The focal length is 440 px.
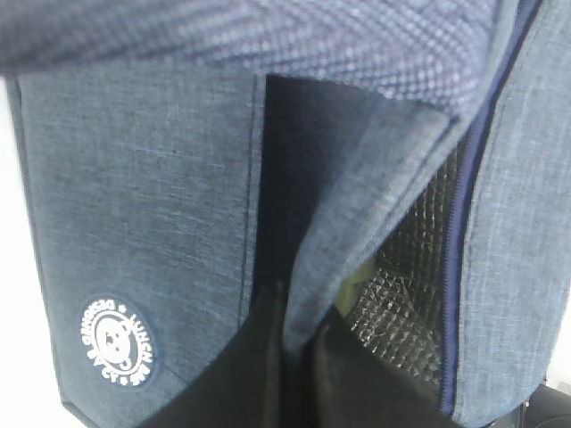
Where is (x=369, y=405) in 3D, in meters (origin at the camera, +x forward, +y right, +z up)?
(0.067, 0.013, -0.031)

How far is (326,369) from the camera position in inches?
3.04

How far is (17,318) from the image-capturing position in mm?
234

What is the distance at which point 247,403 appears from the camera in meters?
0.067

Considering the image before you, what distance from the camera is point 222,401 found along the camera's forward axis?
0.220ft

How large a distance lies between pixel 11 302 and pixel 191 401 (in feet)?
0.687

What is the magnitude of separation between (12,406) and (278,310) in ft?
0.723

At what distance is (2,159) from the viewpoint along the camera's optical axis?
218mm

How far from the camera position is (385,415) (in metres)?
0.064

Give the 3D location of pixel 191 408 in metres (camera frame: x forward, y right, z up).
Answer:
(0.065, -0.014, -0.031)

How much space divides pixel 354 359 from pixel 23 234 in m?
0.211

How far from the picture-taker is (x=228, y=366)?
78 millimetres

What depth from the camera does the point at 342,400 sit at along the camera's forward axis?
0.222 ft

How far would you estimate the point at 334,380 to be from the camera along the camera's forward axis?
74mm

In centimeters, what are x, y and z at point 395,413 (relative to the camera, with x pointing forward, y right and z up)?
(6.4, 1.6, -3.1)
